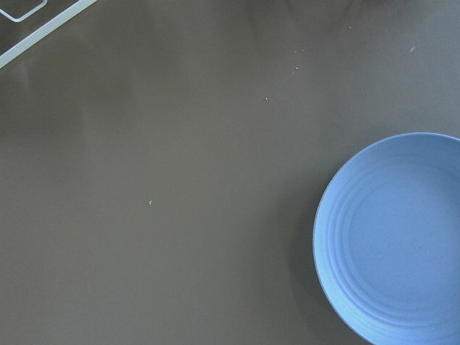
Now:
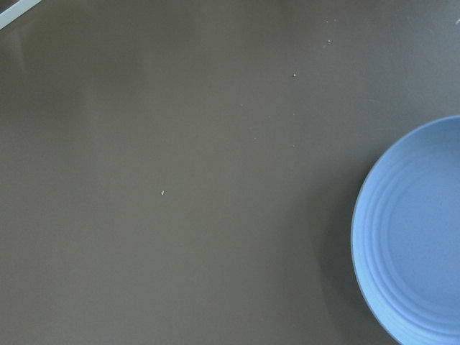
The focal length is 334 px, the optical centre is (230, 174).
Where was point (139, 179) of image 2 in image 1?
[130, 190]
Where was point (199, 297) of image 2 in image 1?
[183, 293]
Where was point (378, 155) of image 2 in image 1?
[340, 168]
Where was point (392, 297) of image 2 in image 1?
[353, 293]
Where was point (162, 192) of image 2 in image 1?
[150, 202]
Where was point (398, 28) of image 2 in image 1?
[358, 55]
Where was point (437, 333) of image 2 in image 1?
[393, 325]
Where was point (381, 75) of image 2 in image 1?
[343, 97]
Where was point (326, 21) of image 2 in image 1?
[294, 51]
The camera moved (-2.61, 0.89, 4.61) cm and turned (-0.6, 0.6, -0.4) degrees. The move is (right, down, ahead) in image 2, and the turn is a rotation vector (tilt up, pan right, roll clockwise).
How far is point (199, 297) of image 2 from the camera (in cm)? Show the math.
In image 1: (183, 293)
Lens distortion: small
Corrected for the turn = (183, 293) rotated by (0.6, -0.6, 0.4) degrees = (179, 289)
Parallax in x = 179 − 199 = -20 px
Pixels from centre = 179 − 230 = -51 px
Depth = (focal length × move right − pixels from centre × move ahead) ÷ parallax = (334 × (-2.61) − (-51) × 4.61) ÷ (-20) = (-871.74 − (-235.11)) ÷ (-20) = -636.63 ÷ (-20) = 31.8 cm
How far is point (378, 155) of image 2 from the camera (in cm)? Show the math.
In image 1: (340, 168)
Lens distortion: small
Corrected for the turn = (340, 168) rotated by (0.6, -0.6, 0.4) degrees = (336, 165)
Parallax in x = 336 − 378 = -42 px
Pixels from centre = 336 − 230 = 106 px
Depth = (focal length × move right − pixels from centre × move ahead) ÷ parallax = (334 × (-2.61) − 106 × 4.61) ÷ (-42) = (-871.74 − 488.66) ÷ (-42) = -1360.4 ÷ (-42) = 32.4 cm
